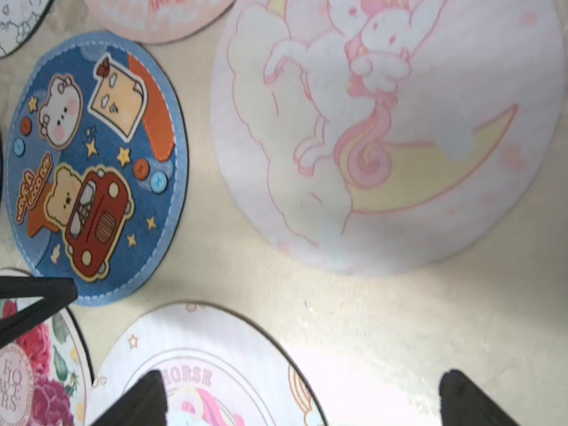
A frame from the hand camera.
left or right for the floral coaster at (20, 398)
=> left
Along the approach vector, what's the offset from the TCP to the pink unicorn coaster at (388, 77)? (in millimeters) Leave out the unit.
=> 112
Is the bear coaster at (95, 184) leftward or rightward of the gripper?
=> left
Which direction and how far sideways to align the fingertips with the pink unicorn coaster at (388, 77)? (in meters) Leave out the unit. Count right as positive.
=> 0.042
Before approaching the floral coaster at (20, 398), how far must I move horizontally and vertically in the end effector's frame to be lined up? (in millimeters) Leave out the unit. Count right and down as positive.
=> (-231, 151)
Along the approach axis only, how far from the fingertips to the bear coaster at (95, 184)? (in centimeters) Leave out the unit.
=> 14.9
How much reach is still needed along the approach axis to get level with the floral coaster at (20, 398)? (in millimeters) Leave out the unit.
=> 101
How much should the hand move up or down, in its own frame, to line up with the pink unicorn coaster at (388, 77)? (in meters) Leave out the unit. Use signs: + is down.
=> -0.074
